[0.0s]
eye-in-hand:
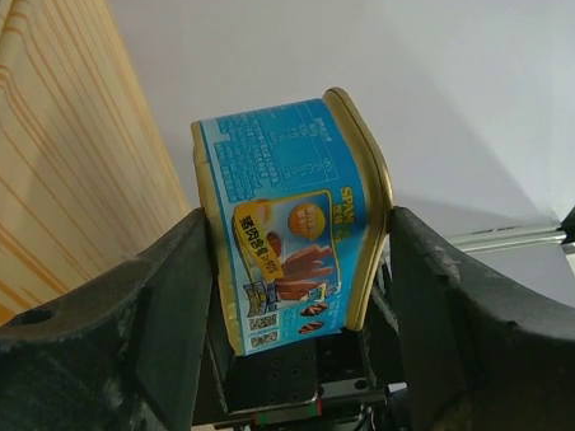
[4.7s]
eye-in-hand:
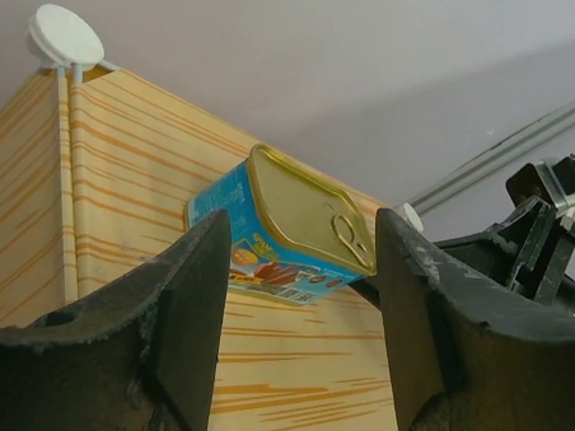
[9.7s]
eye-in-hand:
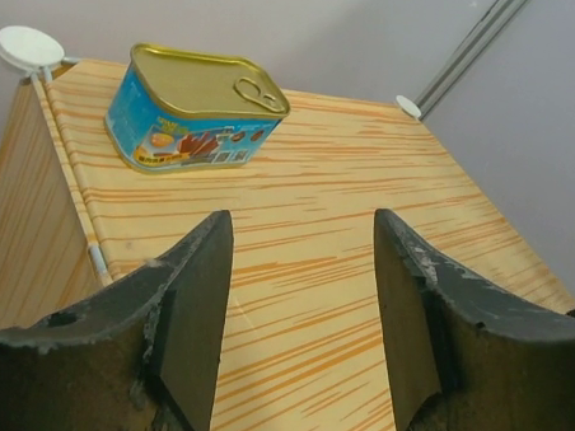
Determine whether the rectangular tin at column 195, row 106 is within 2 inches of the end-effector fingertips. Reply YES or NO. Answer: NO
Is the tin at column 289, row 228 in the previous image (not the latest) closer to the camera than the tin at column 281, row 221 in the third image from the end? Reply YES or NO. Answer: NO
